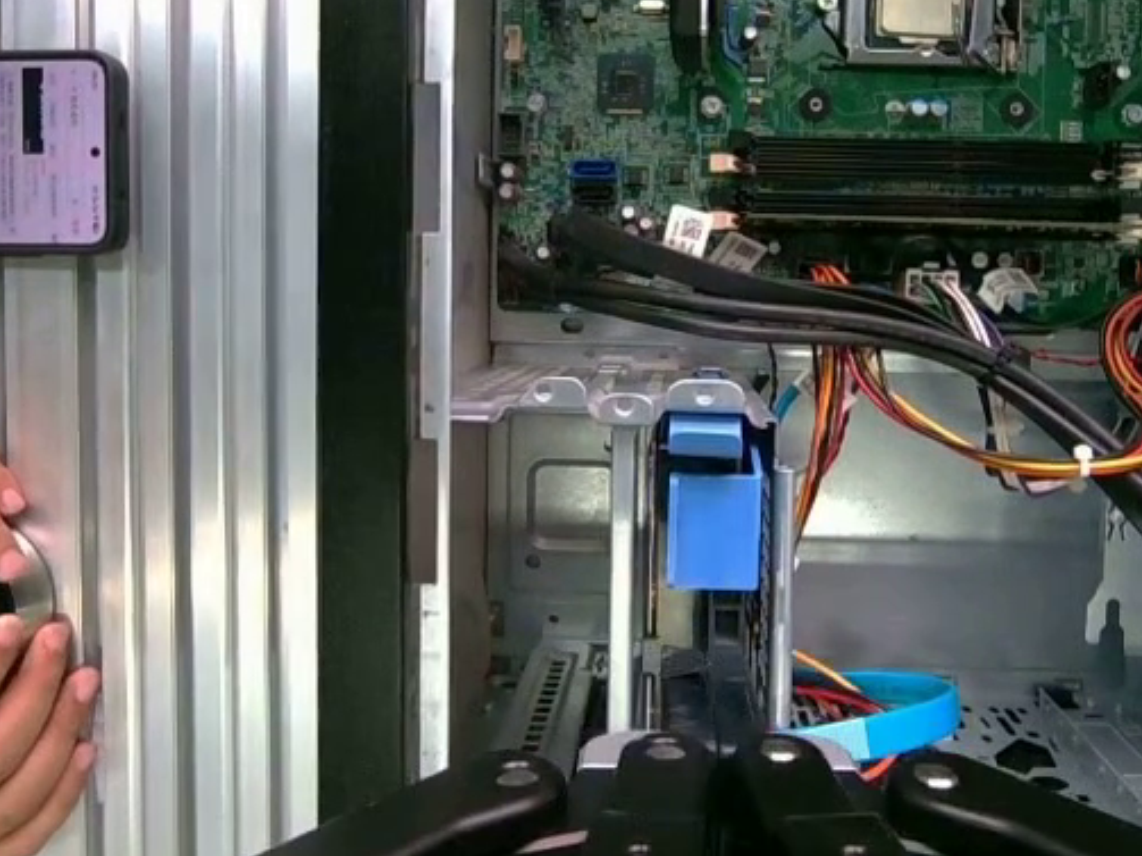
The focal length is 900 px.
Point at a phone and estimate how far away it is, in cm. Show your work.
Location: (23, 128)
Edges: (27, 53), (27, 253)
Size in the image = 253 - 53 = 200 px
Actual size ≈ 7.9 cm
Depth = focal length * actual size / size in the image = 900 * 7.9 / 200 = 35.5 cm
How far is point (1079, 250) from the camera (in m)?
0.339
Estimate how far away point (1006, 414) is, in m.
0.289
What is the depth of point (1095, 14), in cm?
33.4
